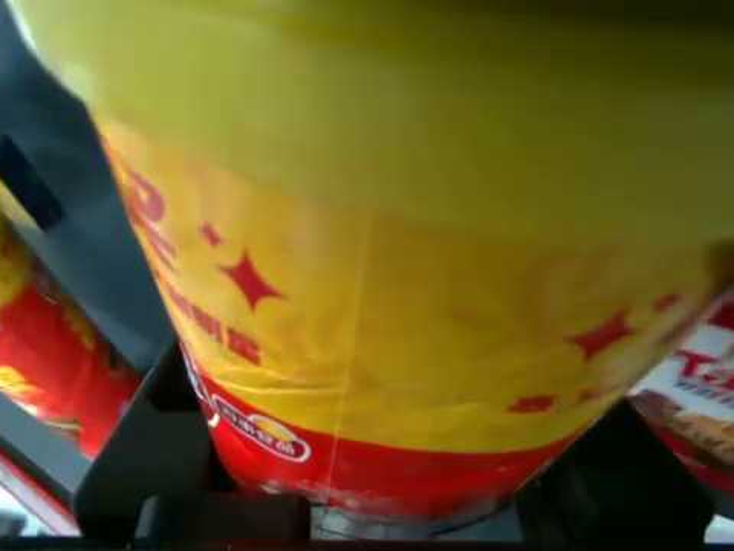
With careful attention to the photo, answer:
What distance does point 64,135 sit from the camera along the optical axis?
669mm

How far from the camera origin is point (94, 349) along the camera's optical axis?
0.312 m

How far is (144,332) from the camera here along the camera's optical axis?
438 millimetres

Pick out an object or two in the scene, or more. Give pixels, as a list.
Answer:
- held can (453, 306)

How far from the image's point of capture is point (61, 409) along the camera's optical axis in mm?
311

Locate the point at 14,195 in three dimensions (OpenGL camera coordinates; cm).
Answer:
(-35.5, 8.1, -47.2)

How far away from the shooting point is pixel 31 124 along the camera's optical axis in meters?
0.677

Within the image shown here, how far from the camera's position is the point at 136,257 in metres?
0.507

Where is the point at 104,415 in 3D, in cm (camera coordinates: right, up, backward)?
(-18.3, -9.8, -33.2)

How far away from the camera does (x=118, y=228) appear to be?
1.776 feet

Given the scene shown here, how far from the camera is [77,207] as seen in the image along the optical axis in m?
0.570
